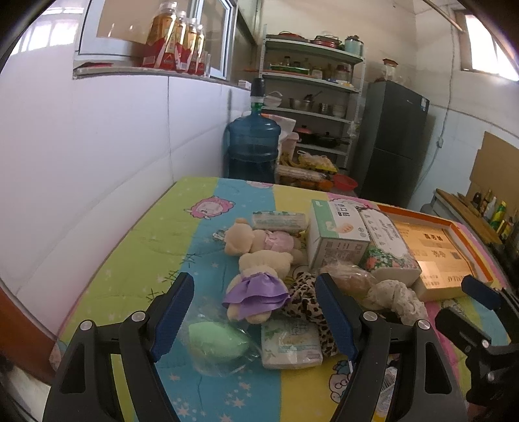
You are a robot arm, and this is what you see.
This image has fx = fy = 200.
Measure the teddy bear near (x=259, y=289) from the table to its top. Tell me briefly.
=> The teddy bear near (x=259, y=289) stands 2.1 inches high.
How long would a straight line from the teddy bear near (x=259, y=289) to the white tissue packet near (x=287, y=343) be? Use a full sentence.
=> The Euclidean distance from the teddy bear near (x=259, y=289) to the white tissue packet near (x=287, y=343) measures 2.2 inches.
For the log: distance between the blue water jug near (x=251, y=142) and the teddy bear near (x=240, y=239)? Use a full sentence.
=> The estimated distance from the teddy bear near (x=240, y=239) to the blue water jug near (x=251, y=142) is 30.6 inches.
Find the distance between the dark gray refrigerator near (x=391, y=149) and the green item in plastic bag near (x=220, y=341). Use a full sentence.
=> From the dark gray refrigerator near (x=391, y=149) to the green item in plastic bag near (x=220, y=341) it is 82.5 inches.
